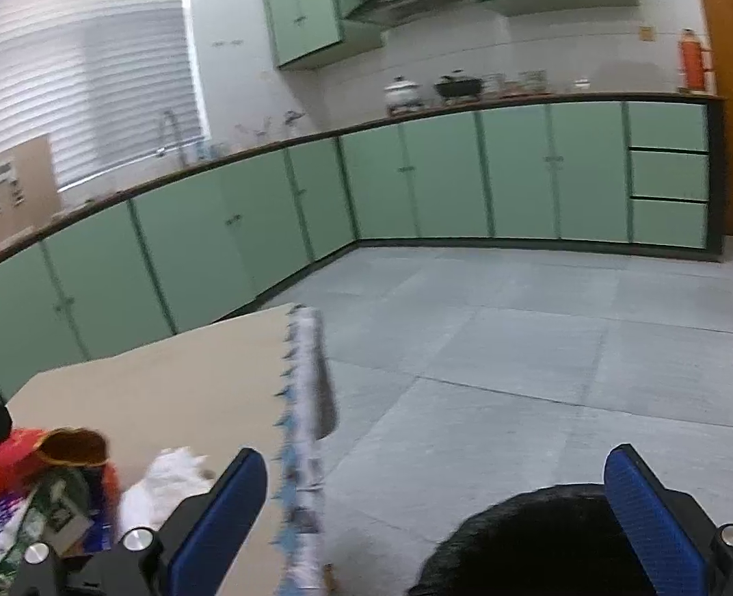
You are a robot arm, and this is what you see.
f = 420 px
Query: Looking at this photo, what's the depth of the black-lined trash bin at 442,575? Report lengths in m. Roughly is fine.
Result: About 0.4 m.
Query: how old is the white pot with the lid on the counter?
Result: i can't tell how old the pot is from a photo.
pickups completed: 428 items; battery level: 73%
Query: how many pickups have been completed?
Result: 428 items have been picked up so far.
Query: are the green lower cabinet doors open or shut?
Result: the green lower cabinet doors are shut.
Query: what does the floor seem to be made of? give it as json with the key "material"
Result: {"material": "tile"}
